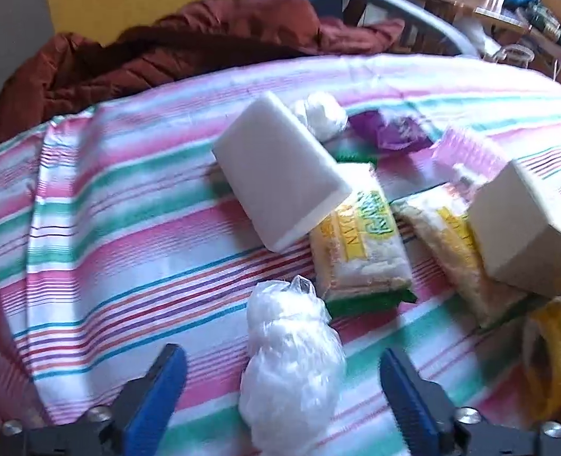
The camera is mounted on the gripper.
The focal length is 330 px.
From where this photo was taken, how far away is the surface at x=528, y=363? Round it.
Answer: Approximately 14 cm
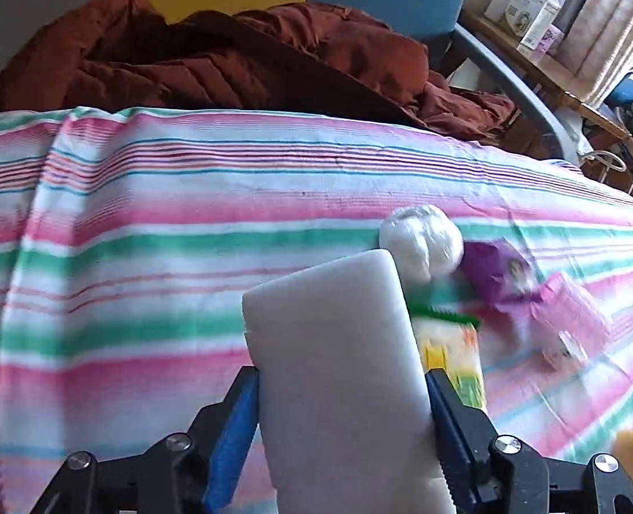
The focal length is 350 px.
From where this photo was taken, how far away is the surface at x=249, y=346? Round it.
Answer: Approximately 12 cm
